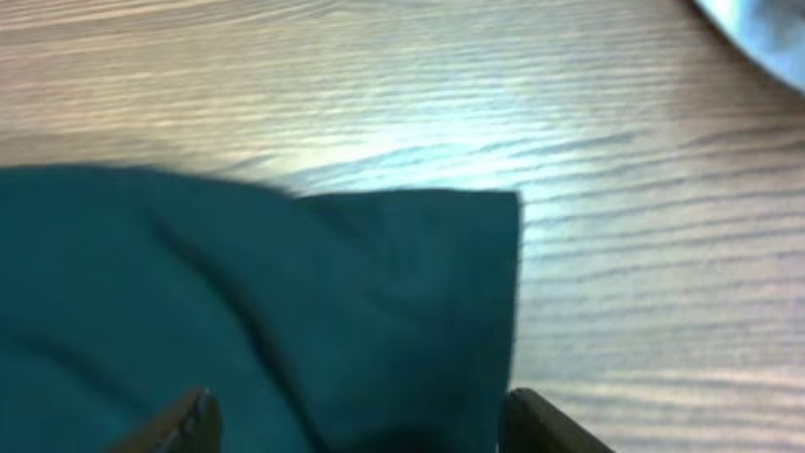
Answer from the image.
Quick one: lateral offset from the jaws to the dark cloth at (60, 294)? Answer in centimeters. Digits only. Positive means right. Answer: -16.6
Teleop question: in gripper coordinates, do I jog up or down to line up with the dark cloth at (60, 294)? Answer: down
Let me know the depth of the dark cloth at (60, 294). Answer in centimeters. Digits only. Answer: 29.5
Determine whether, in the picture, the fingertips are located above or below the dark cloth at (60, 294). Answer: below
